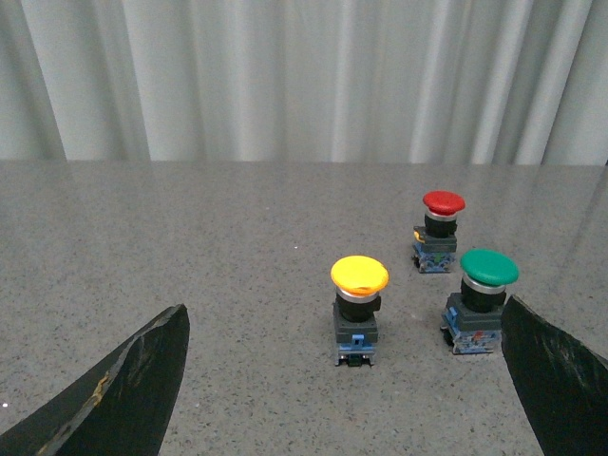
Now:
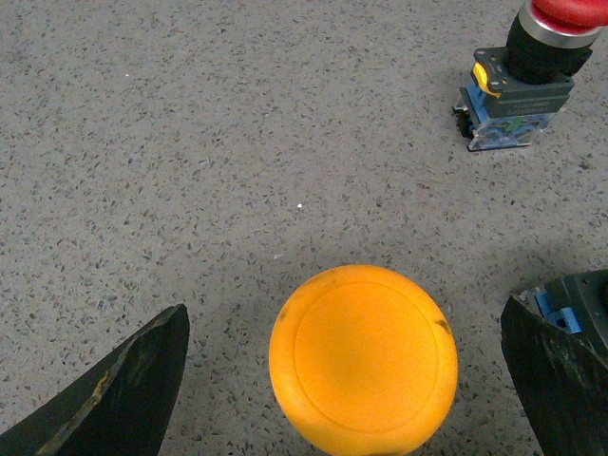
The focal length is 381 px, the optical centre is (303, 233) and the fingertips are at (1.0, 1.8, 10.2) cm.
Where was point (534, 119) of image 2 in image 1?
[446, 255]
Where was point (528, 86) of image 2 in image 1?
[436, 239]
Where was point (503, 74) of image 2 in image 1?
[426, 234]
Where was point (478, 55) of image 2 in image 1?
[415, 228]
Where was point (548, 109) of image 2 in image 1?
[449, 250]
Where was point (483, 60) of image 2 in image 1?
[417, 229]
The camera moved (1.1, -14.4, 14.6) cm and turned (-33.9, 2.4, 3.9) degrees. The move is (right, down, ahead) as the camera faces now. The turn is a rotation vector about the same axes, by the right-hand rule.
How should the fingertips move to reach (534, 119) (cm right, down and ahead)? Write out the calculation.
In image 1: (446, 255)
Lens distortion: small
Corrected for the turn = (446, 255) rotated by (33.9, -2.4, -3.9) degrees = (443, -2)
Shift in y = -2 - 119 = -121 px
Pixels from centre = -2 - 233 = -235 px
Depth = (focal length · move down - pixels from centre · move ahead) / shift = (381 · (-14.4) - (-235) · 14.6) / (-121) = (-5486.4 - (-3431)) / (-121) = -2055.4 / (-121) = 17.0 cm
Right of the camera = (x - centre x) · depth / focal length = (534 - 303) · 17.0 / 381 = 10.3 cm
Down from the camera = (y - centre y) · depth / focal length = (119 - 233) · 17.0 / 381 = -5.1 cm
Offset = (right, down, depth) - fingertips = (10.3, -5.1, 17.0) - (1.0, 1.8, 10.2) = (9.3, -6.9, 6.8) cm
Between the fingers? no
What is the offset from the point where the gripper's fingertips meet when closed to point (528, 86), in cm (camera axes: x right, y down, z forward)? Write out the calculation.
In image 1: (436, 239)
Lens distortion: small
Corrected for the turn = (436, 239) rotated by (33.9, -2.4, -3.9) degrees = (434, -24)
Shift in y = -24 - 86 = -110 px
Pixels from centre = -24 - 233 = -257 px
Depth = (focal length · move down - pixels from centre · move ahead) / shift = (381 · (-14.4) - (-257) · 14.6) / (-110) = (-5486.4 - (-3752.2)) / (-110) = -1734.2 / (-110) = 15.8 cm
Right of the camera ≈ 9.5 cm
Down from the camera ≈ -6.2 cm
Offset = (right, down, depth) - fingertips = (9.5, -6.2, 15.8) - (1.0, 1.8, 10.2) = (8.5, -8.0, 5.6) cm
Between the fingers? no
